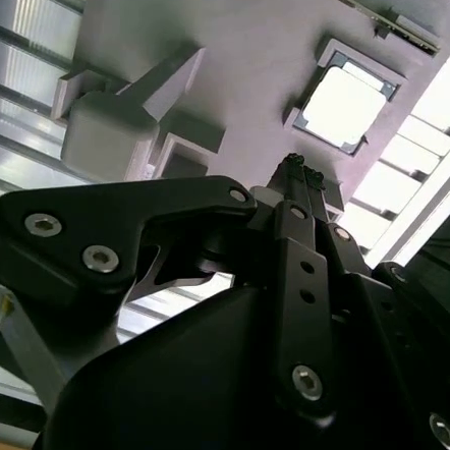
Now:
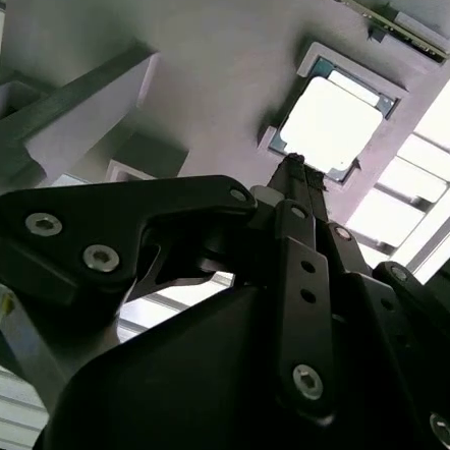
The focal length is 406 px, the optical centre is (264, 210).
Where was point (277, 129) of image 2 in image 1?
[300, 110]
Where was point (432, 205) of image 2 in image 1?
[427, 176]
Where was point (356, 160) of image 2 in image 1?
[364, 136]
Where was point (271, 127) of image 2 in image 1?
[295, 108]
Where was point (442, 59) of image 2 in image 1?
[433, 52]
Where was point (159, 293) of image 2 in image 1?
hidden
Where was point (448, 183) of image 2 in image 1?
[440, 157]
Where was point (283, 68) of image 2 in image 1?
[306, 60]
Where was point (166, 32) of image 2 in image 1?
[212, 30]
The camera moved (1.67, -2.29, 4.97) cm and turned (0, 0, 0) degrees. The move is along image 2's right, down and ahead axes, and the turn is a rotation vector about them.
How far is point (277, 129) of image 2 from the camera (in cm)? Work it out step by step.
In image 1: (300, 110)
Lens distortion: small
Without the rotation = (300, 110) rotated by (0, 0, 0) degrees = (300, 110)
Shift in x = 300 - 277 = 23 px
Pixels from centre = 300 - 264 = 36 px
Depth = (focal length * move right - pixels from centre * move ahead) / shift = (406 * 1.67 - 36 * 4.97) / 23 = (678.02 - 178.92) / 23 = 499.1 / 23 = 21.7 cm
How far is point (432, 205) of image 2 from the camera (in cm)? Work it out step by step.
In image 1: (427, 176)
Lens distortion: small
Without the rotation = (427, 176) rotated by (0, 0, 0) degrees = (427, 176)
Shift in y = 176 - 205 = -29 px
Pixels from centre = 176 - 210 = -34 px
Depth = (focal length * move down - pixels from centre * move ahead) / shift = (406 * (-2.29) - (-34) * 4.97) / (-29) = (-929.74 - (-168.98)) / (-29) = -760.76 / (-29) = 26.2 cm
